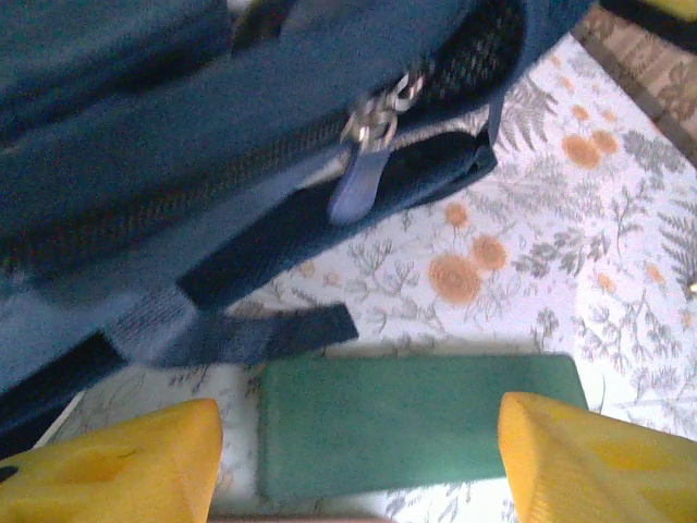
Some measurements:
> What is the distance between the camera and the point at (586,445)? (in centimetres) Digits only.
6.9
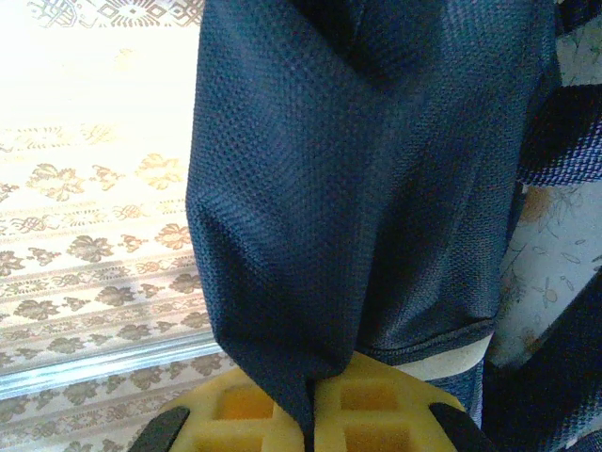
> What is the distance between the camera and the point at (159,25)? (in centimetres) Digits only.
40.0
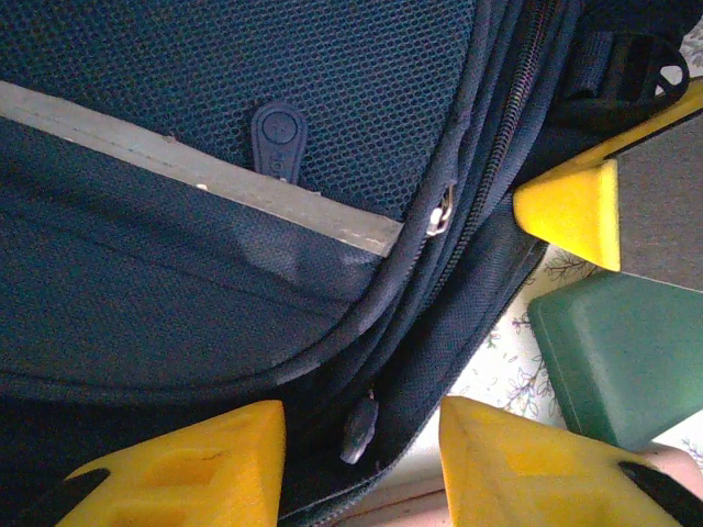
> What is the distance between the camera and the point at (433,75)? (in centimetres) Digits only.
10.2
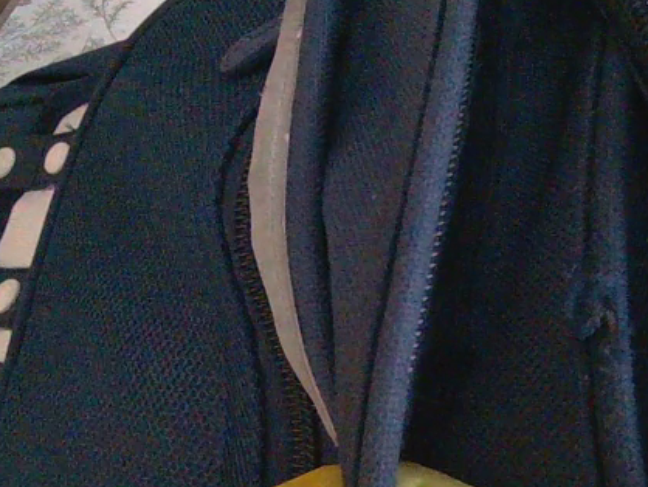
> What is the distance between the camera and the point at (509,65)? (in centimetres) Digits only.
10.7
